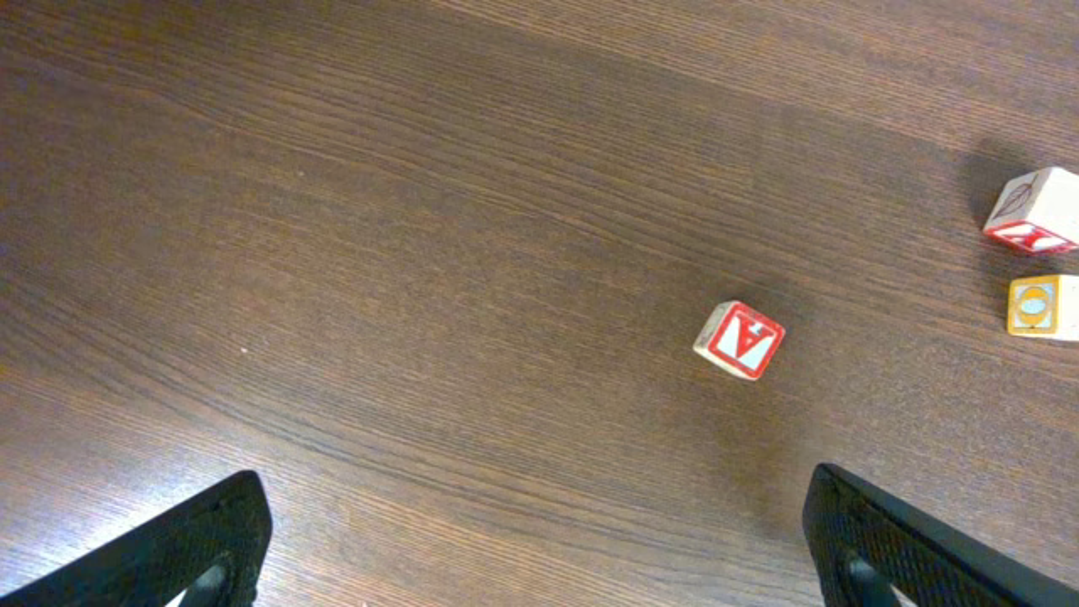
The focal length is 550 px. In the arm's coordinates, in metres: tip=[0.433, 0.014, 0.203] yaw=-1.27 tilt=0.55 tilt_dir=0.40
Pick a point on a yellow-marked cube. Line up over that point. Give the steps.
Yellow-marked cube: pixel (1042, 295)
Going straight down, the gripper lands at: (559, 399)
Error right in the image ≈ 0.243 m
Error up in the image ≈ 0.058 m
Image right, in the arm's axes = (cos(yaw), sin(yaw)) = (cos(-1.27), sin(-1.27)) = (0.296, -0.955)
Image up, in the arm's axes = (-sin(yaw), cos(yaw)) = (0.955, 0.296)
Move = error right · image right + error up · image up = 0.243 · (0.296, -0.955) + 0.058 · (0.955, 0.296) = (0.127, -0.215) m
Target = tip + move = (0.433, 0.014) + (0.127, -0.215) = (0.560, -0.201) m
Length of the move = √(0.127² + (-0.215)²) = 0.250 m
Lined up already (within 0.02 m)? 0.250 ≥ 0.02, so no
